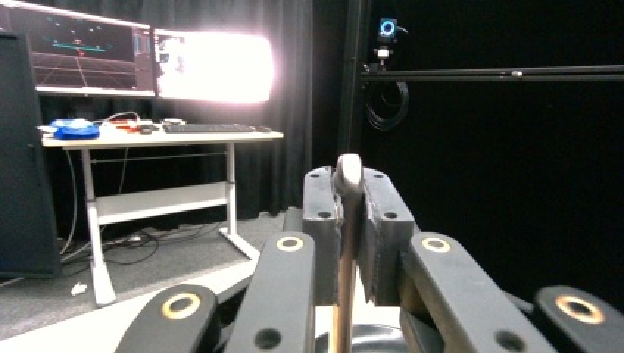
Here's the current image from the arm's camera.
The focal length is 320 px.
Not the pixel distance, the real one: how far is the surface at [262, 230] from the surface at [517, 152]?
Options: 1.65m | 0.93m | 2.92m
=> 1.65m
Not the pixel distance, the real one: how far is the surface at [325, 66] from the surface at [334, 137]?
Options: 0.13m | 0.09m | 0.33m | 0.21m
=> 0.33m
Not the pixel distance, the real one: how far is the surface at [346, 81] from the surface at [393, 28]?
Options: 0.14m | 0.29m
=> 0.29m
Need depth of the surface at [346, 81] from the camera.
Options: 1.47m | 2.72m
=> 1.47m
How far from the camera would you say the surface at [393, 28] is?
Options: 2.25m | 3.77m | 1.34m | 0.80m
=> 1.34m
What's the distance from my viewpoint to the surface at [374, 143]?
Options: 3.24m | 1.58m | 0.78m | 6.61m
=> 1.58m
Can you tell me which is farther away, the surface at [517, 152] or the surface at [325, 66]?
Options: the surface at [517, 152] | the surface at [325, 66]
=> the surface at [325, 66]
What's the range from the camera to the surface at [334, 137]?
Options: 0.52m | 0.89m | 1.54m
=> 1.54m
